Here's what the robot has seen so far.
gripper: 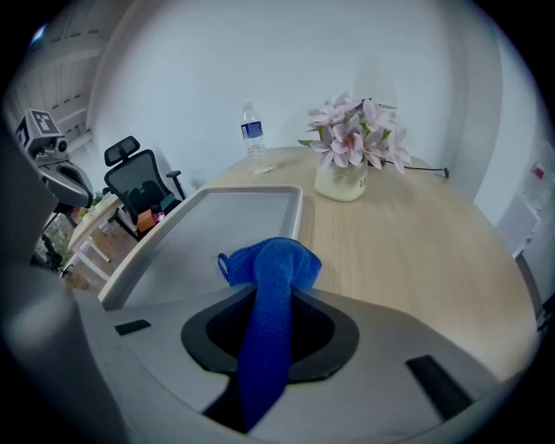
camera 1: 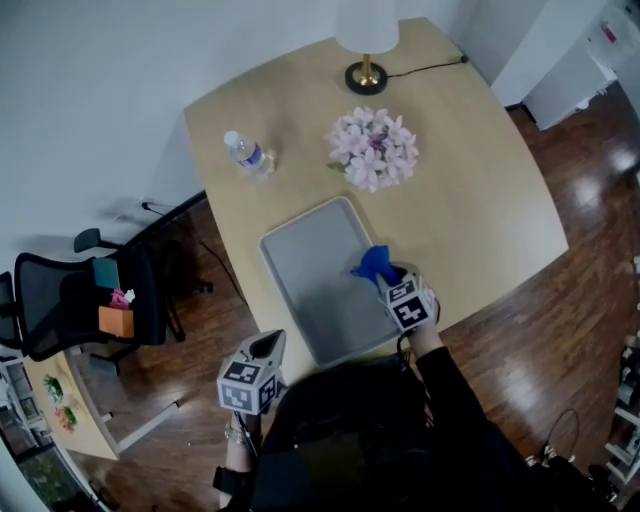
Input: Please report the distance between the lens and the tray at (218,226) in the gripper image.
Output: 22.1 centimeters
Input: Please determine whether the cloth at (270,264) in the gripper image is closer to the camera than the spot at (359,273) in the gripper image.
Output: Yes
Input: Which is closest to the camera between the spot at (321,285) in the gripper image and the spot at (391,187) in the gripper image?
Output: The spot at (321,285) in the gripper image
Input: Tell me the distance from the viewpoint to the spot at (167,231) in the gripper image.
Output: 22.6 centimeters
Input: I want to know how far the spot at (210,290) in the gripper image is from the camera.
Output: 13.5 centimeters
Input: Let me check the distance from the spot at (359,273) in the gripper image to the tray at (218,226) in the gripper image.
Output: 22.8 centimeters
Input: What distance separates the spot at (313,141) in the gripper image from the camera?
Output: 19.5 centimeters
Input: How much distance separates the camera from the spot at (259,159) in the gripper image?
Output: 39.6 centimeters
